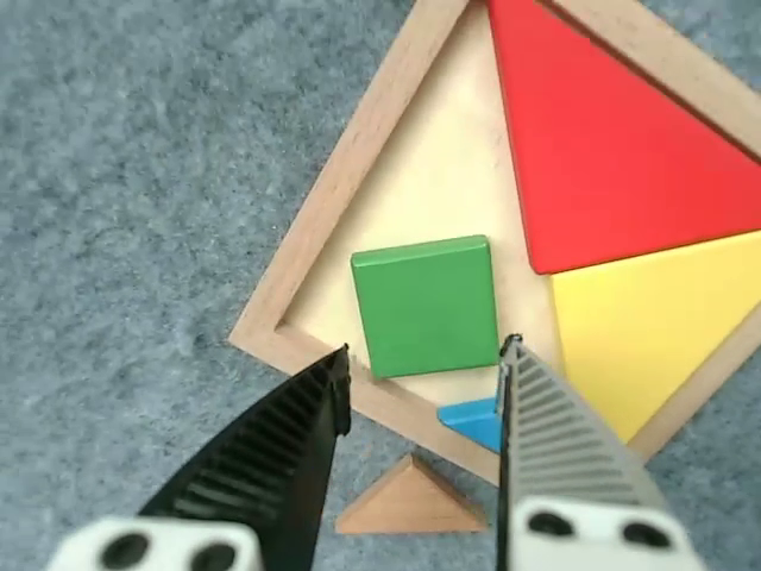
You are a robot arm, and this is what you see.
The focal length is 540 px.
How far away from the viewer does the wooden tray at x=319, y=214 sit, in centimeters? 13.5
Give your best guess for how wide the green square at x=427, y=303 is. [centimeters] 3.5
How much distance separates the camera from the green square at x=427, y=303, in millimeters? 138
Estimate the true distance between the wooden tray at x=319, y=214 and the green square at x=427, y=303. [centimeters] 3.6
